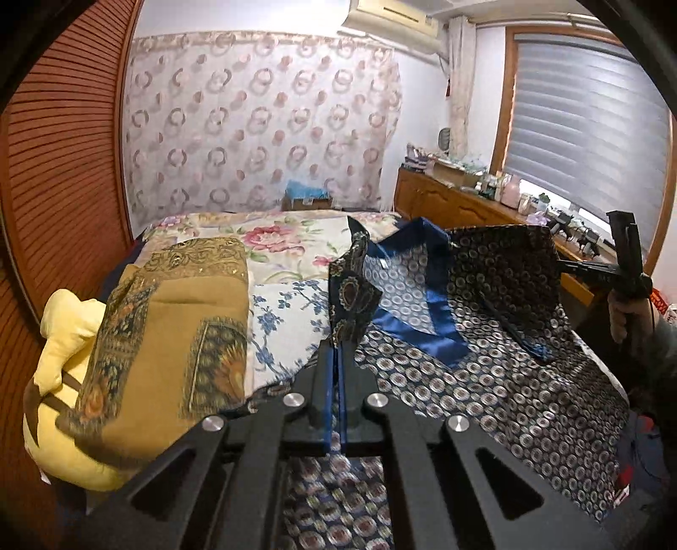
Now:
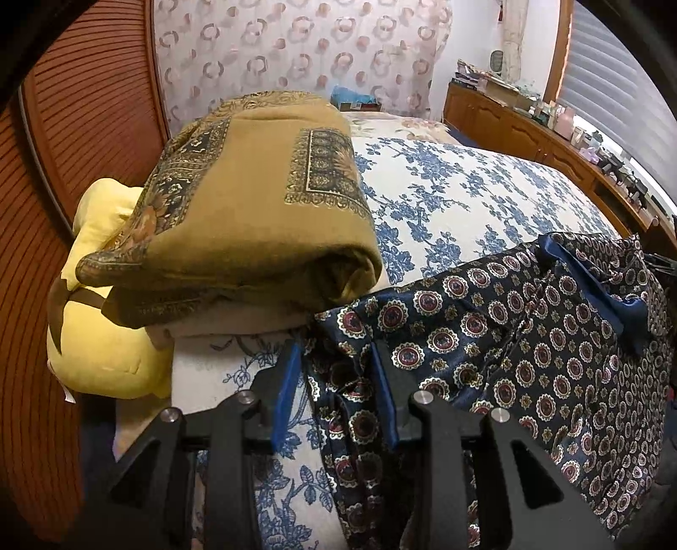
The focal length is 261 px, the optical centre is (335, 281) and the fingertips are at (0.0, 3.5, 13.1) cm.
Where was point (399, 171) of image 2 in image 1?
[303, 327]
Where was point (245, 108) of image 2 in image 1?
[170, 265]
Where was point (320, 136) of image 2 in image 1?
[211, 336]
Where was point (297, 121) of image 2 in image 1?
[201, 306]
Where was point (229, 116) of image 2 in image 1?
[151, 286]
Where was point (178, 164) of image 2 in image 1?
[113, 346]
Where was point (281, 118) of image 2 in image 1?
[188, 302]
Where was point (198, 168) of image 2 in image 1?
[127, 353]
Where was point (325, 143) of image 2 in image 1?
[211, 347]
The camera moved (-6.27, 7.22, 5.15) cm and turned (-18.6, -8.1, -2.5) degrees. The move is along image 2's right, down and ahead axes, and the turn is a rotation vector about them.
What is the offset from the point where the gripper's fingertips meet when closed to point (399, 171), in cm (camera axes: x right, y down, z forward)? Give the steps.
In image 1: (303, 327)
Lens distortion: too large to triangulate
Depth by eye ≈ 25.2 cm
Right of the camera ≈ 6.8 cm
Down from the camera ≈ -11.6 cm
Offset = (right, down, depth) - fingertips = (6.8, -11.6, 25.2) - (0.0, 3.5, 13.1) = (6.8, -15.1, 12.1) cm
Is that point where the fingertips would close? no
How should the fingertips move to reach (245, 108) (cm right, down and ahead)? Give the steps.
In image 1: (170, 265)
Lens distortion: too large to triangulate
Depth by eye ≈ 23.1 cm
Right of the camera ≈ -10.0 cm
Down from the camera ≈ -19.3 cm
Offset = (right, down, depth) - fingertips = (-10.0, -19.3, 23.1) - (0.0, 3.5, 13.1) = (-10.0, -22.8, 10.0) cm
Is that point where the fingertips would close? no
